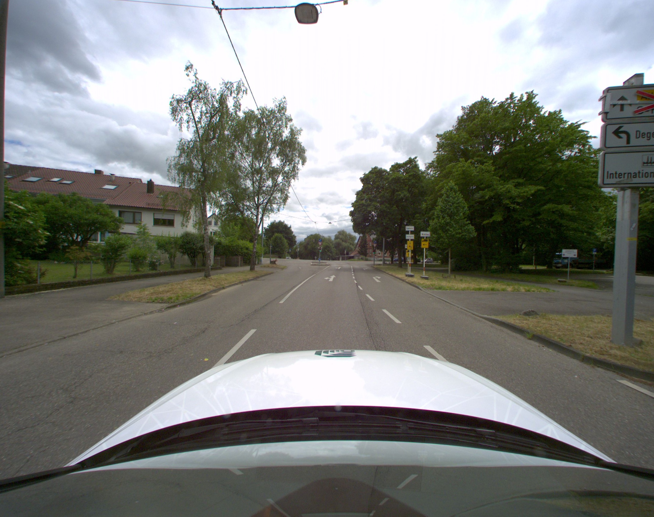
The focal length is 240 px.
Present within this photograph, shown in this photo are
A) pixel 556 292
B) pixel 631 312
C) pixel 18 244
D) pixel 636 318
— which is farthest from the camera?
pixel 556 292

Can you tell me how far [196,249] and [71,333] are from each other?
48.8ft

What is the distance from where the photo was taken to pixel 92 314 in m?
6.44

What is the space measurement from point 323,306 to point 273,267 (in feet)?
69.7

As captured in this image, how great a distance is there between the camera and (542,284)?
49.2 ft

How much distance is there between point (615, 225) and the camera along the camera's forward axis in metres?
32.6

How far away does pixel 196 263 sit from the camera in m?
19.4

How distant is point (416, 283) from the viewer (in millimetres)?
13493

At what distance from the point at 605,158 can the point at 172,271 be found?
19227 mm

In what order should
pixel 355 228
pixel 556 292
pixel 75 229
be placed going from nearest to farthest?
pixel 556 292 → pixel 75 229 → pixel 355 228

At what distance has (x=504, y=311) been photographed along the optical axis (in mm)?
7033

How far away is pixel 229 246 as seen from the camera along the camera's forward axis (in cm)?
2707

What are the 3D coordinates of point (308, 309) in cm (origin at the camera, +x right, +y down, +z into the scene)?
(-67, 152, 718)

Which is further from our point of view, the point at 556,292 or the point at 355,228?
the point at 355,228

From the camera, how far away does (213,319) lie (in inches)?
242

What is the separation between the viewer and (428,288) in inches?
489

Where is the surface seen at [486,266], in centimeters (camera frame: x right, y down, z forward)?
(1585, 94, 2502)

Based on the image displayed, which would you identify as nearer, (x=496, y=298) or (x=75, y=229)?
(x=496, y=298)

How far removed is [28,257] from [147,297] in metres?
4.26

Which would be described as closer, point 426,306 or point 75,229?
point 426,306

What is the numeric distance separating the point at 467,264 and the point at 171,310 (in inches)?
1104

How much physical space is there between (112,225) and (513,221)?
32.4 meters

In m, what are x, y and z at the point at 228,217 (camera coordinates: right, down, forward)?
(-7.79, -2.93, 18.56)
